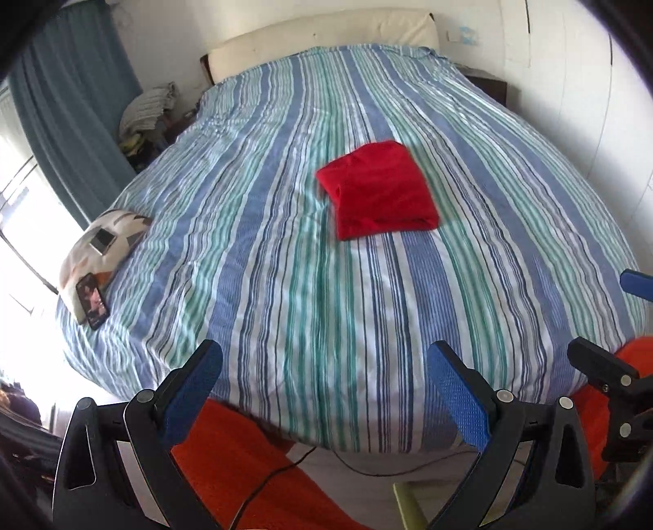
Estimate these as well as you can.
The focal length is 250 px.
**Of the surface at x=144, y=162 and the cushion at pixel x=125, y=234, which sits deeper in the scene?**
surface at x=144, y=162

**how far away is the bed at pixel x=286, y=253 from the camera in this shot
(Unit: cm) A rough figure will do. Digits only.**
42

**Can you estimate how far the red garment at pixel x=378, y=190 is from the cushion at pixel x=125, y=234? (Unit: cm) A rough figure will do. Digits only.**
68

